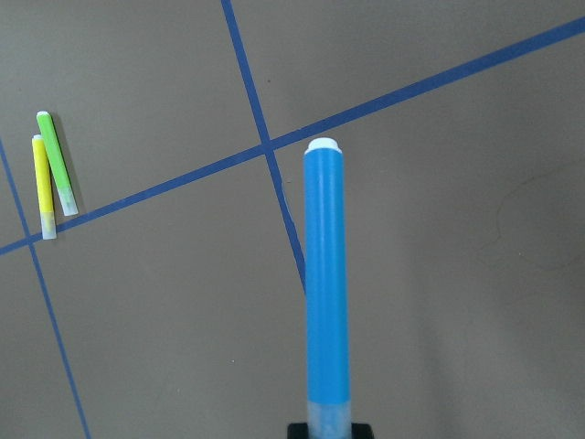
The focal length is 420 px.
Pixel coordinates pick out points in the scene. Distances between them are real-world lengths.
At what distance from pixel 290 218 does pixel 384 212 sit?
9.0cm

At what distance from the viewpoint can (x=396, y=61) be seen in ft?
1.124

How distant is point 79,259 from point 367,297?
1.235ft

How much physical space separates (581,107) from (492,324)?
173mm

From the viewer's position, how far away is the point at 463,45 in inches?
12.60

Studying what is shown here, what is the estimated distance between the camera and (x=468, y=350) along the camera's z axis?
34.7cm

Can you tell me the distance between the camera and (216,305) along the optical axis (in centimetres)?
45.2

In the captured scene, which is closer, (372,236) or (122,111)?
(372,236)

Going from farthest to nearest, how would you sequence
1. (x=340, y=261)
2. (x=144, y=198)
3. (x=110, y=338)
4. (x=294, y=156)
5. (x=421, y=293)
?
(x=110, y=338), (x=144, y=198), (x=294, y=156), (x=421, y=293), (x=340, y=261)

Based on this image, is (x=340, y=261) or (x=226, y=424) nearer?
(x=340, y=261)

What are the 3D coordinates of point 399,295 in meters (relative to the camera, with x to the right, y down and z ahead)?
(0.093, 0.067, 0.366)

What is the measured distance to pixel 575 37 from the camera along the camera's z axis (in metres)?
0.290

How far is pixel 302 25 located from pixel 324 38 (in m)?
0.025

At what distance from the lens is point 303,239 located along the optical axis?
398 millimetres

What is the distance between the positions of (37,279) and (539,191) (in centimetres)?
60.6

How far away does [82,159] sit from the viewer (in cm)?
51.2

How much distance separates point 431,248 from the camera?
13.75 inches

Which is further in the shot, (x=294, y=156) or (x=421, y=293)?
(x=294, y=156)

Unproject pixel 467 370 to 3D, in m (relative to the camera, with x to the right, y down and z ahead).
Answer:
(0.145, 0.127, 0.349)

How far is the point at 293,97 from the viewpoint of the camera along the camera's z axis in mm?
384

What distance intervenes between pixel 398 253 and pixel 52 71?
0.464 metres

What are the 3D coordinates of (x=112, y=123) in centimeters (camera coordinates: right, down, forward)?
(-20.6, -10.9, 48.3)

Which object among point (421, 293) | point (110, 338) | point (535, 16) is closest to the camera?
point (535, 16)
